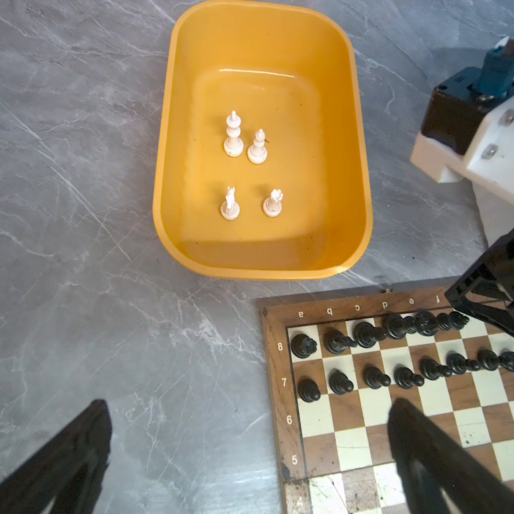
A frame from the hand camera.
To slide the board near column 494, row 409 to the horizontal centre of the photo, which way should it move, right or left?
Left
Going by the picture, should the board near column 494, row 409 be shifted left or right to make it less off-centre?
Left
